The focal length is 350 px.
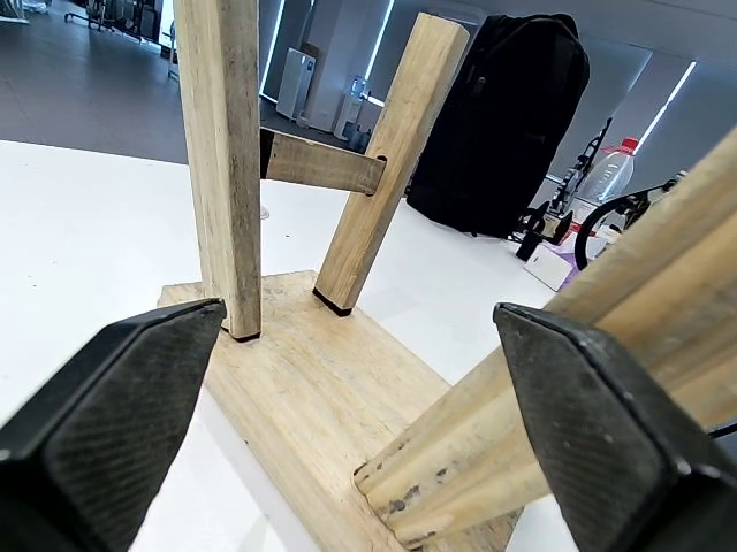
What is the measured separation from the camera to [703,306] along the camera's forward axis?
0.271 ft

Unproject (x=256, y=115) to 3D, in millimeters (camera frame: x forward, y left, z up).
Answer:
(151, 49, 77)

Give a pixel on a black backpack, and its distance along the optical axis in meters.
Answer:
[495, 115], 0.713 meters

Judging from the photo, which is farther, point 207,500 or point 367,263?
point 367,263

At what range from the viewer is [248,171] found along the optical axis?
15.6 cm

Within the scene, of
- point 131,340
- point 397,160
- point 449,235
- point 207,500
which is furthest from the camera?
point 449,235

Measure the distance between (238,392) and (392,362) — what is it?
0.12 metres

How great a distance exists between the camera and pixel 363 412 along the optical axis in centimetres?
21.3

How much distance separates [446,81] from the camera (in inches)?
9.09

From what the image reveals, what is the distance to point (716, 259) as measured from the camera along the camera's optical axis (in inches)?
3.12

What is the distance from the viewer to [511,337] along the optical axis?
0.09 metres

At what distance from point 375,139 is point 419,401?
0.625ft

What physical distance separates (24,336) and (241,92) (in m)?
0.18

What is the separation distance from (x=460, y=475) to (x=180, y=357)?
0.326 ft

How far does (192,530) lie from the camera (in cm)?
14.8

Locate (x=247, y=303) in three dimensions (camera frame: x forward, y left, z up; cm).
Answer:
(19.1, 6.7, -0.5)

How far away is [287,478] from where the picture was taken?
0.570ft

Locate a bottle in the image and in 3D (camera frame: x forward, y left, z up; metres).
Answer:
[601,173], at (0.793, -0.529, 0.276)

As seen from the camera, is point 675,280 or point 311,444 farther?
point 311,444
